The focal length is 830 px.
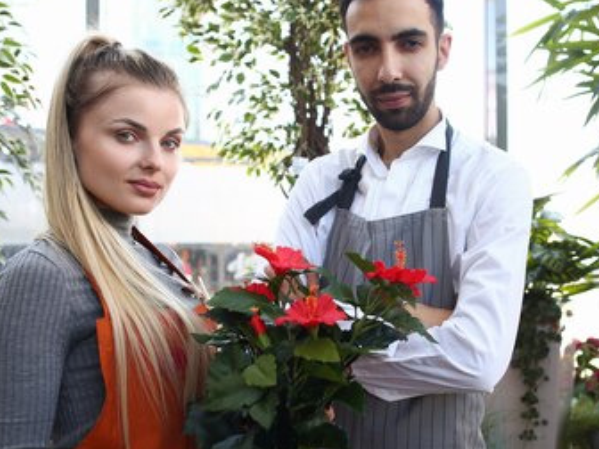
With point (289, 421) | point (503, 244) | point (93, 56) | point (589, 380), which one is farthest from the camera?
point (589, 380)

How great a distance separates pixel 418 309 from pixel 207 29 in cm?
212

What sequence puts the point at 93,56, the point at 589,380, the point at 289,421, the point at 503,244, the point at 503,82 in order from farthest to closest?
the point at 503,82 → the point at 589,380 → the point at 503,244 → the point at 93,56 → the point at 289,421

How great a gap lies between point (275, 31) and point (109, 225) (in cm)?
213

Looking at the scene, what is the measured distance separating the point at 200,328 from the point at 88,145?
0.94ft

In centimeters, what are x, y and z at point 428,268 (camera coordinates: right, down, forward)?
(25, 8, 156)

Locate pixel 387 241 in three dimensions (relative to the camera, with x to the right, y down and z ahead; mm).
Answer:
(173, 33, 1606)

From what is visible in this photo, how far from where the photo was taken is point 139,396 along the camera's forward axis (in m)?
1.05

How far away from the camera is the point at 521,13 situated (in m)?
4.18

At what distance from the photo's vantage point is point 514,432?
2.88m

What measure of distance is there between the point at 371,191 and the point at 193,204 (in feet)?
7.79

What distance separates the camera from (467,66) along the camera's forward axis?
13.9ft

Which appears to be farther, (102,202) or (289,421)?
(102,202)

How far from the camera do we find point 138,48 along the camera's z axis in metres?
1.18

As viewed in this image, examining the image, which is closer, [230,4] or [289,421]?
[289,421]

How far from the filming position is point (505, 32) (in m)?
4.12

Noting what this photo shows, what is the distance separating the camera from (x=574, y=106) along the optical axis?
13.7 feet

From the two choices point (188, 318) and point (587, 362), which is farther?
point (587, 362)

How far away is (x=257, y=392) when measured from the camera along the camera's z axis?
917 mm

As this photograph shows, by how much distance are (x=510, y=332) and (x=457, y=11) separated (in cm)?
310

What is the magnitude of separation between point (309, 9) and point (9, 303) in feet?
7.92

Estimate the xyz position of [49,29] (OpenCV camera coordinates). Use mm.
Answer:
(-1137, -890, 3906)

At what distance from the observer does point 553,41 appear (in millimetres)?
2406
